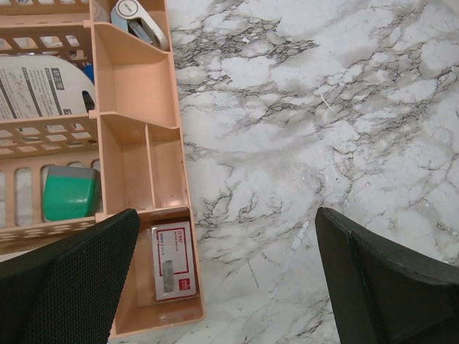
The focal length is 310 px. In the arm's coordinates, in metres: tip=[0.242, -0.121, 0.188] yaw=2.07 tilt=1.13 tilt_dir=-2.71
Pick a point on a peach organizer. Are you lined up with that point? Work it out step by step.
Peach organizer: pixel (125, 135)
Where the gripper would land if it went straight down: (208, 237)
Offset right in the image ≈ -0.080 m
Offset up in the image ≈ 0.089 m
Image right, in the arm's axes = (cos(yaw), sin(yaw)) = (cos(2.07), sin(2.07)) = (-0.479, 0.878)
Image up, in the arm's axes = (-sin(yaw), cos(yaw)) = (-0.878, -0.479)
Move = offset right × image right + offset up × image up = -0.080 × (-0.479, 0.878) + 0.089 × (-0.878, -0.479) = (-0.040, -0.113) m
Target = tip + move = (0.242, -0.121) + (-0.040, -0.113) = (0.202, -0.234) m
Length of the move = √((-0.040)² + (-0.113)²) = 0.120 m
Lined up (within 0.02 m)? 0.120 ≥ 0.02, so no
